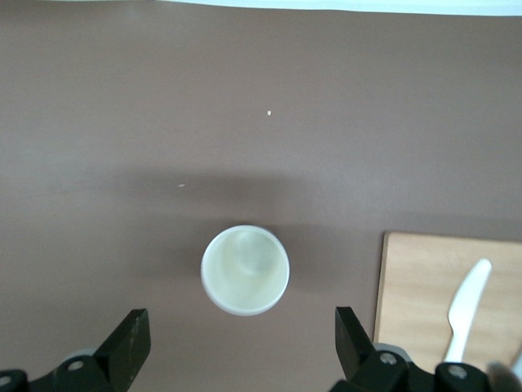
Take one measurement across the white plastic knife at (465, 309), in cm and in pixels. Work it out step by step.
Real size: about 2.7 cm
Edges: (450, 305), (476, 313)
Apparent size = sqrt((476 - 450)^2 + (313 - 305)^2) = 27 px
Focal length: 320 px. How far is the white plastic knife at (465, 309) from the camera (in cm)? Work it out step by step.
Depth = focal length * real size / apparent size = 320 * 2.7 / 27 = 32.0 cm
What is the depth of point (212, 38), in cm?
34.8
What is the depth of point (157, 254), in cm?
36.0
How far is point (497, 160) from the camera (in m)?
0.329
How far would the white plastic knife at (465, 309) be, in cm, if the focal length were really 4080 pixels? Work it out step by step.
Depth = focal length * real size / apparent size = 4080 * 2.7 / 27 = 408.0 cm
